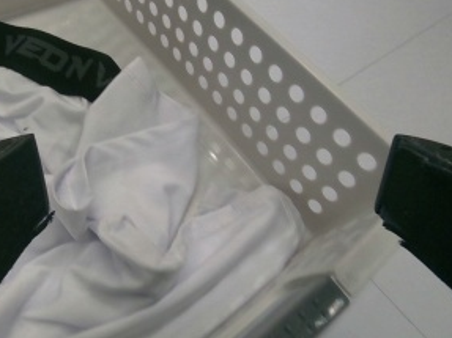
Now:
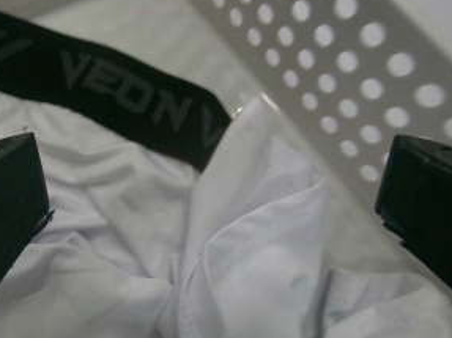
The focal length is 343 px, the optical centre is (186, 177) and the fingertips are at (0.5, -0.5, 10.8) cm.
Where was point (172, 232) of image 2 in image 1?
[70, 145]
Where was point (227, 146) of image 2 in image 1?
[113, 88]
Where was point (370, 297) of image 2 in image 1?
[231, 201]
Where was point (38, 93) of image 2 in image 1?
out of view
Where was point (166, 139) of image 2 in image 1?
[72, 85]
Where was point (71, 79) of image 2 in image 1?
[9, 49]
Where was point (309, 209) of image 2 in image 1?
[181, 135]
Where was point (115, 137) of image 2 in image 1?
[35, 84]
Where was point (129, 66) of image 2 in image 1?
[52, 41]
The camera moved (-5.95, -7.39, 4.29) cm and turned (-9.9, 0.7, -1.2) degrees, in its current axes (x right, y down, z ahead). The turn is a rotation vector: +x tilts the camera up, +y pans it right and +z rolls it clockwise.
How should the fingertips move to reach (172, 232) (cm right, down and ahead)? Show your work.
In image 1: (70, 145)
Lens distortion: small
Corrected for the turn = (70, 145) rotated by (9.9, -0.7, 1.2) degrees = (63, 81)
Shift in y = 81 - 232 = -151 px
Pixels from centre = 81 - 177 = -96 px
Depth = (focal length · move down - pixels from centre · move ahead) / shift = (343 · (-7.39) - (-96) · 4.29) / (-151) = (-2534.77 - (-411.84)) / (-151) = -2122.93 / (-151) = 14.1 cm
Right of the camera = (x - centre x) · depth / focal length = (172 - 186) · 14.1 / 343 = -0.6 cm
Down from the camera = (y - centre y) · depth / focal length = (232 - 177) · 14.1 / 343 = 2.3 cm
Offset = (right, down, depth) - fingertips = (-0.6, 2.3, 14.1) - (0.5, -0.5, 10.8) = (-1.1, 2.8, 3.3) cm
If I closed now, would that point be between the fingertips? no
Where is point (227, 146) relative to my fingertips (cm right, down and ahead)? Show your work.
In image 1: (113, 88)
Lens distortion: small
Corrected for the turn = (113, 88) rotated by (9.9, -0.7, 1.2) degrees = (106, 19)
Shift in y = 19 - 146 = -127 px
Pixels from centre = 19 - 177 = -158 px
Depth = (focal length · move down - pixels from centre · move ahead) / shift = (343 · (-7.39) - (-158) · 4.29) / (-127) = (-2534.77 - (-677.82)) / (-127) = -1856.95 / (-127) = 14.6 cm
Right of the camera = (x - centre x) · depth / focal length = (227 - 186) · 14.6 / 343 = 1.7 cm
Down from the camera = (y - centre y) · depth / focal length = (146 - 177) · 14.6 / 343 = -1.3 cm
Offset = (right, down, depth) - fingertips = (1.7, -1.3, 14.6) - (0.5, -0.5, 10.8) = (1.2, -0.8, 3.8) cm
If I closed now, would that point be between the fingertips? no
